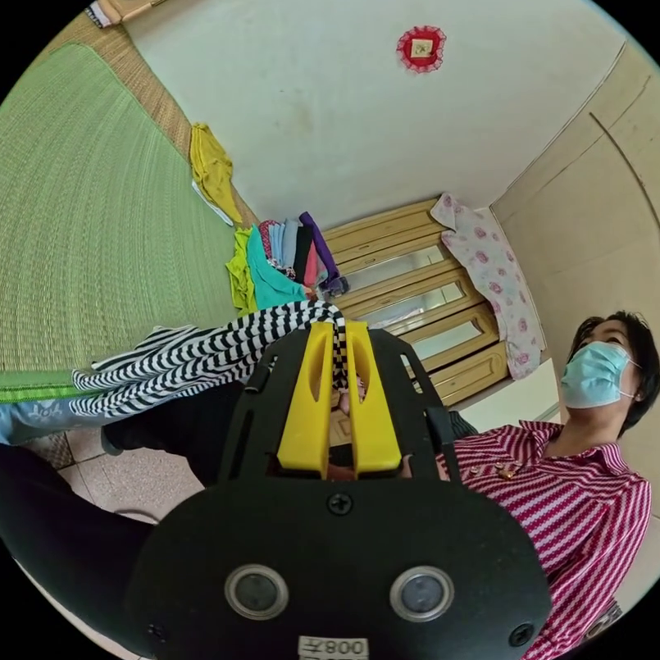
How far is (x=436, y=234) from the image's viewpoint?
234.2cm

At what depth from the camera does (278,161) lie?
54.86 inches

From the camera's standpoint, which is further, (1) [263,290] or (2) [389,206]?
(2) [389,206]

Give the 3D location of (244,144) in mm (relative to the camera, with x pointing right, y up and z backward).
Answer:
(-566, 1187, -1140)

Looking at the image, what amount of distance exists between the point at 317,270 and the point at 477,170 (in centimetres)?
231.9

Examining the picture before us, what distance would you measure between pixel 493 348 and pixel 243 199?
281.9 cm

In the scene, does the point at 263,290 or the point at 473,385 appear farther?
the point at 473,385

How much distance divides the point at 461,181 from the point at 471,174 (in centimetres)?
17.0

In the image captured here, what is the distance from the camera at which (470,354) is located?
215.4 cm

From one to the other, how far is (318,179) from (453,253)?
1.62 m

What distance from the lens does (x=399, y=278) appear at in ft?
7.85

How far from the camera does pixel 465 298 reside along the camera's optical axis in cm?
227.6

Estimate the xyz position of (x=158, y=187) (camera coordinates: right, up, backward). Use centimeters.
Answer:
(-60.9, 49.6, -58.2)

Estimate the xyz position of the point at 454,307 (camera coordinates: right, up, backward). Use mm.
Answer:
(1367, 255, -2285)

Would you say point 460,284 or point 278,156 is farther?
point 460,284

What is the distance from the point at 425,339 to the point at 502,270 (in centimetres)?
126.0

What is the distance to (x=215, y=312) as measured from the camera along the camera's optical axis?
804 millimetres

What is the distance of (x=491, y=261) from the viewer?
2179mm

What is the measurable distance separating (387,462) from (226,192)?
148.7cm

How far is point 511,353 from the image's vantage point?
2045mm

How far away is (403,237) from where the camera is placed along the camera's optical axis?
2.39 m
